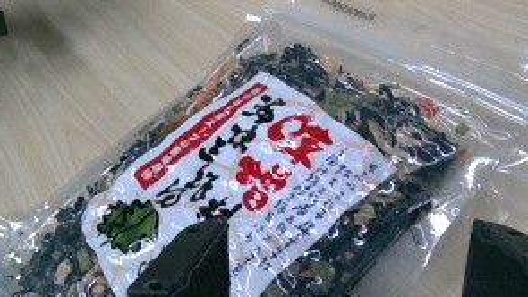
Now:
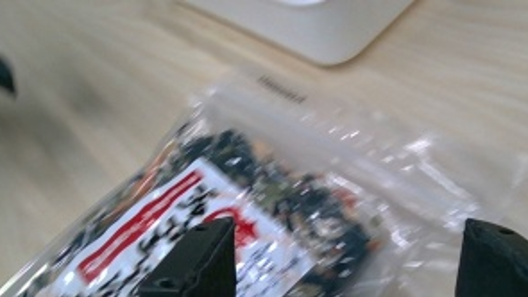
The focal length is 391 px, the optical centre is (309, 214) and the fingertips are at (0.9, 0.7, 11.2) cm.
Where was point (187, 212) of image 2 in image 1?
[252, 119]
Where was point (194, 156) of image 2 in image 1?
[256, 70]
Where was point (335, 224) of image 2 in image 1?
[416, 132]
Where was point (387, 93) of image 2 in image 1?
[468, 9]
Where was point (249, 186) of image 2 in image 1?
[319, 97]
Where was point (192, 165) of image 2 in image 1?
[255, 78]
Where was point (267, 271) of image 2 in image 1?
[342, 175]
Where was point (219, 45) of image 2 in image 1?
out of view
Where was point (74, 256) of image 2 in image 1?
[129, 164]
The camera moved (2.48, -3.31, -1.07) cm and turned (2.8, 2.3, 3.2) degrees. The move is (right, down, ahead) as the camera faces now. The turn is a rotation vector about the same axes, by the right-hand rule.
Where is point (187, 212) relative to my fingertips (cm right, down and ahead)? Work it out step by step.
Match in image 1: (252, 119)
Lens distortion: small
Without the rotation = (252, 119) rotated by (-2.8, -2.3, -3.2) degrees = (232, 142)
Shift in y = 142 - 212 = -70 px
Pixels from centre = 142 - 214 = -72 px
Depth = (focal length × move down - pixels from centre × move ahead) / shift = (391 × (-3.31) - (-72) × (-1.07)) / (-70) = (-1294.21 - 77.04) / (-70) = -1371.25 / (-70) = 19.6 cm
Right of the camera = (x - centre x) × depth / focal length = (187 - 309) × 19.6 / 391 = -6.1 cm
Down from the camera = (y - centre y) × depth / focal length = (212 - 214) × 19.6 / 391 = -0.1 cm
Offset = (right, down, depth) - fingertips = (-6.1, -0.1, 19.6) - (0.9, 0.7, 11.2) = (-7.0, -0.8, 8.4) cm
Would the fingertips close on that exact spot? no
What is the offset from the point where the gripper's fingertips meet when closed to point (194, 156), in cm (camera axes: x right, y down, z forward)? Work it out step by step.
Match in image 1: (256, 70)
Lens distortion: small
Without the rotation = (256, 70) rotated by (-2.8, -2.3, -3.2) degrees = (234, 94)
Shift in y = 94 - 156 = -62 px
Pixels from centre = 94 - 214 = -120 px
Depth = (focal length × move down - pixels from centre × move ahead) / shift = (391 × (-3.31) - (-120) × (-1.07)) / (-62) = (-1294.21 - 128.4) / (-62) = -1422.61 / (-62) = 22.9 cm
Right of the camera = (x - centre x) × depth / focal length = (194 - 309) × 22.9 / 391 = -6.7 cm
Down from the camera = (y - centre y) × depth / focal length = (156 - 214) × 22.9 / 391 = -3.4 cm
Offset = (right, down, depth) - fingertips = (-6.7, -3.4, 22.9) - (0.9, 0.7, 11.2) = (-7.6, -4.1, 11.7) cm
Would the fingertips close on that exact spot? no
